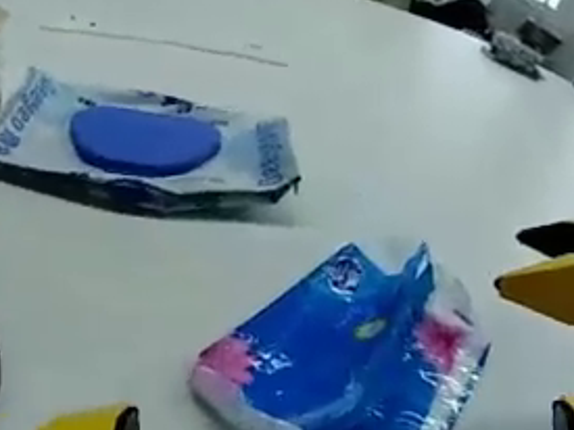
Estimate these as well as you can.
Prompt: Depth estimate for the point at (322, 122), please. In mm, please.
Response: 395 mm.

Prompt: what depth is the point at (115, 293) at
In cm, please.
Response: 20.4 cm.

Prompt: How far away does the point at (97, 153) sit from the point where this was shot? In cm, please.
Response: 26.0 cm.

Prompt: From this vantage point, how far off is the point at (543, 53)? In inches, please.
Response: 81.1 in.

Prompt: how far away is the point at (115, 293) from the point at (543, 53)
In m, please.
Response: 2.577 m.

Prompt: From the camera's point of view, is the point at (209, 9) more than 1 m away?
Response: No.

